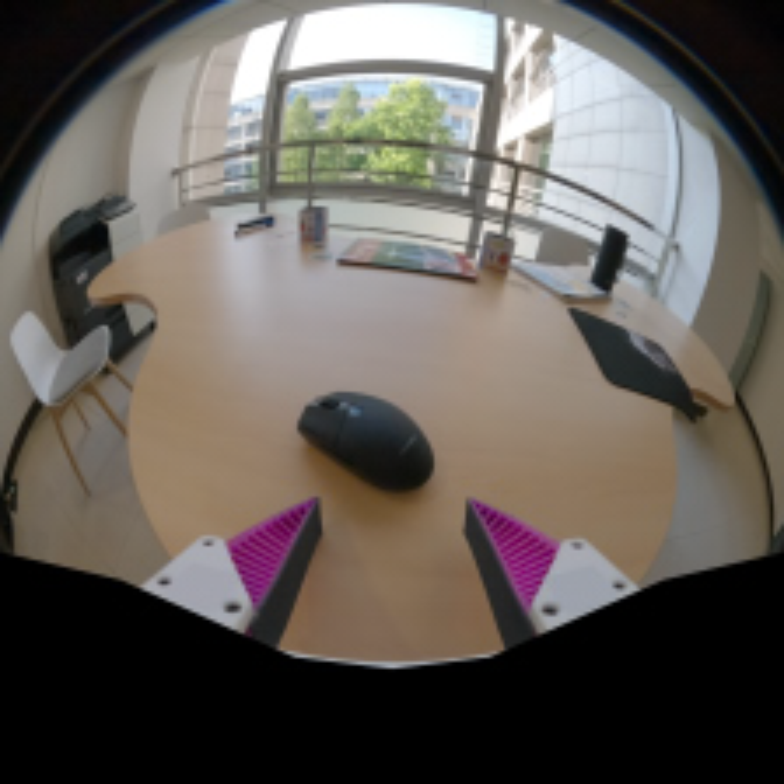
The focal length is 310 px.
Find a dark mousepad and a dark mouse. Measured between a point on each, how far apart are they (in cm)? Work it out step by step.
Dark mousepad: at (631, 362), depth ~ 40.7 cm
Dark mouse: at (379, 442), depth ~ 20.5 cm
Difference in the image plane ~ 43.2 cm
Depth difference = 40.7 - 20.5 = 20.2 cm
Distance = sqrt(difference in the image plane**2 + depth difference**2) = sqrt(43.2**2 + 20.2**2) = 47.7 cm
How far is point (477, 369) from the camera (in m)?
0.336
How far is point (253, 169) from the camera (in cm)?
164.6
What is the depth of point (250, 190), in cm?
176.7
